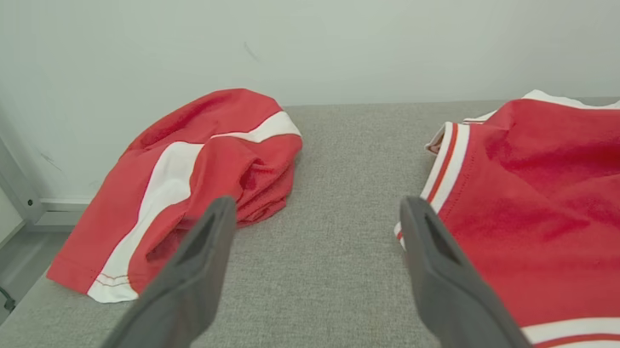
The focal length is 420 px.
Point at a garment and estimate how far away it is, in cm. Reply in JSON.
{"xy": [216, 151], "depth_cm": 29.2}
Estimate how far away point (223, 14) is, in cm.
58.1
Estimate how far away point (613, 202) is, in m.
0.248
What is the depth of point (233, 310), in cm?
24.3
